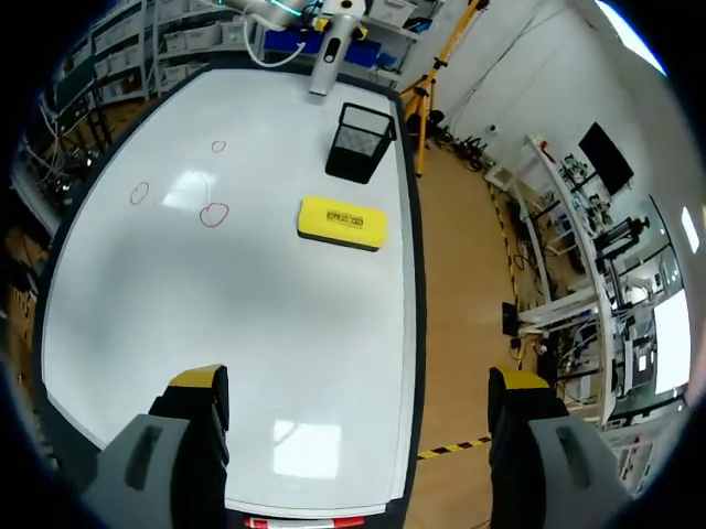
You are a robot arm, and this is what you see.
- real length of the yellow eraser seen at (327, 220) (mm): 109
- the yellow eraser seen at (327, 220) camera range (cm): 27
